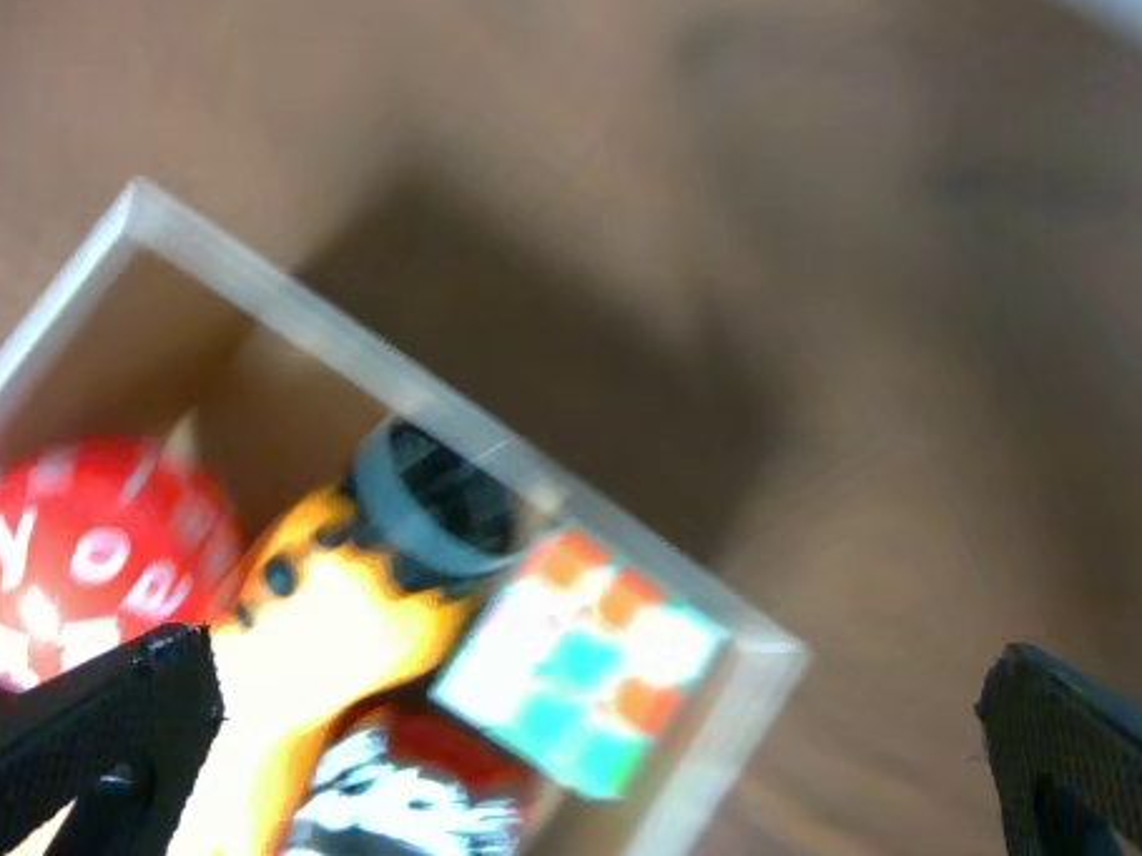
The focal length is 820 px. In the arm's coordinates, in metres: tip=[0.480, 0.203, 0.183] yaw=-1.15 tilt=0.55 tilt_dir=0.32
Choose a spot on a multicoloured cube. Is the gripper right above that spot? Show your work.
Multicoloured cube: at (576, 671)
Where the gripper would land: (563, 583)
Offset right in the image ≈ 0.004 m
Offset up in the image ≈ -0.024 m
Image right, in the arm's axes = (cos(yaw), sin(yaw)) = (cos(-1.15), sin(-1.15)) = (0.408, -0.913)
Image up, in the arm's axes = (-sin(yaw), cos(yaw)) = (0.913, 0.408)
Move = offset right * image right + offset up * image up = 0.004 * (0.408, -0.913) + (-0.024) * (0.913, 0.408) = (-0.020, -0.013) m
New position = tip + move = (0.480, 0.203) + (-0.020, -0.013) = (0.460, 0.190) m
Distance to move = sqrt((-0.020)^2 + (-0.013)^2) = 0.024 m
Lined up (within 0.02 m)? 0.024 >= 0.02, so no
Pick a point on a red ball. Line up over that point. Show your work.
Red ball: at (94, 545)
Where the gripper would land: (563, 583)
Offset right in the image ≈ -0.107 m
Offset up in the image ≈ 0.012 m
Image right, in the arm's axes = (cos(yaw), sin(yaw)) = (cos(-1.15), sin(-1.15)) = (0.408, -0.913)
Image up, in the arm's axes = (-sin(yaw), cos(yaw)) = (0.913, 0.408)
Move = offset right * image right + offset up * image up = -0.107 * (0.408, -0.913) + 0.012 * (0.913, 0.408) = (-0.033, 0.103) m
New position = tip + move = (0.480, 0.203) + (-0.033, 0.103) = (0.447, 0.306) m
Distance to move = sqrt((-0.033)^2 + 0.103^2) = 0.108 m
Lined up already (within 0.02 m)? 0.108 >= 0.02, so no
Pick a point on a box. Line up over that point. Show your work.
Box: at (174, 337)
Where the gripper would land: (563, 583)
Offset right in the image ≈ -0.115 m
Offset up in the image ≈ 0.069 m
Image right, in the arm's axes = (cos(yaw), sin(yaw)) = (cos(-1.15), sin(-1.15)) = (0.408, -0.913)
Image up, in the arm's axes = (-sin(yaw), cos(yaw)) = (0.913, 0.408)
Move = offset right * image right + offset up * image up = -0.115 * (0.408, -0.913) + 0.069 * (0.913, 0.408) = (0.016, 0.133) m
New position = tip + move = (0.480, 0.203) + (0.016, 0.133) = (0.496, 0.336) m
Distance to move = sqrt(0.016^2 + 0.133^2) = 0.134 m
Lined up already (within 0.02 m)? 0.134 >= 0.02, so no
